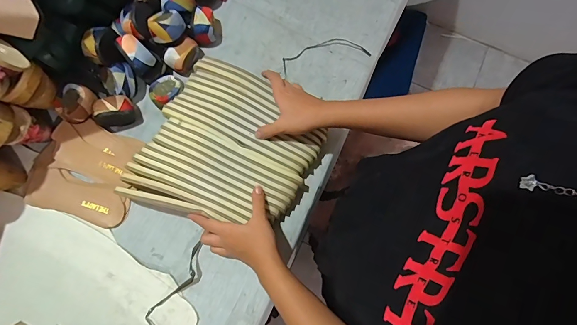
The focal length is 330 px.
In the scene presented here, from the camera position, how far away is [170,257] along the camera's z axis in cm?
53.3

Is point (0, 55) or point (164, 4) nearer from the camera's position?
point (0, 55)

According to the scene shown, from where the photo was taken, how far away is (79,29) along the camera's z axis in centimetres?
52.7

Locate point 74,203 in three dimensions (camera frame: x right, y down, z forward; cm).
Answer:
(-34.7, 6.7, 54.8)

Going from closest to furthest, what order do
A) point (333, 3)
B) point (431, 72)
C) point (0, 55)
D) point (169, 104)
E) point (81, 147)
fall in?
point (0, 55), point (169, 104), point (81, 147), point (333, 3), point (431, 72)

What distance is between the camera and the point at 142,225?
547 mm

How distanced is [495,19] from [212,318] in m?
1.446

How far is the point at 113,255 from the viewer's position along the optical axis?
0.535 meters

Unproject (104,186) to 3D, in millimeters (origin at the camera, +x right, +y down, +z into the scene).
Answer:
(-305, 39, 558)

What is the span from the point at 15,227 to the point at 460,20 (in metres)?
1.534

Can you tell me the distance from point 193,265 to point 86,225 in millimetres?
189

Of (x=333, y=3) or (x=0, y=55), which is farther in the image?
(x=333, y=3)

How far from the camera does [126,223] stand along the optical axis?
21.51 inches

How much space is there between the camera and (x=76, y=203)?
0.549m

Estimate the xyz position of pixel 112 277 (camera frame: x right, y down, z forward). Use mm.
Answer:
(-274, 180, 526)

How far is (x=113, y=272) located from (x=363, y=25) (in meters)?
0.610

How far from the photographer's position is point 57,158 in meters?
0.562

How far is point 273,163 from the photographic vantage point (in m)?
0.507

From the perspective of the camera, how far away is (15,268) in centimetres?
53.4

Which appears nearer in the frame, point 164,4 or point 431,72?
point 164,4

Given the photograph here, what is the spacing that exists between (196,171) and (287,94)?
0.177 m

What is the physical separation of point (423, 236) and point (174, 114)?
1.336ft

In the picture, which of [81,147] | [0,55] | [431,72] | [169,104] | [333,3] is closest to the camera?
[0,55]
